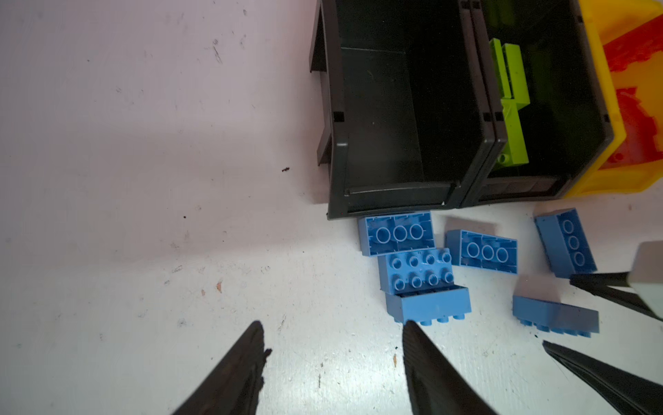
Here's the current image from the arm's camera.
Question: If the hollow-up blue brick near x=443, y=303 were moved to the opposite side of the gripper, would it then be to the left of the gripper from the camera's view?
Answer: yes

Question: To bring the hollow-up blue brick near x=443, y=303 and the gripper together by moving only the hollow-up blue brick near x=443, y=303, which way should it go in the camera view: right or left?
Answer: left

Question: For someone facing the lens head-on, which arm, right or left, would have to reach across their body to touch the side-lying blue brick near x=556, y=317?
Answer: right

Question: Would the side-lying blue brick near x=556, y=317 be left of centre in a horizontally flipped copy of this image?
Answer: yes

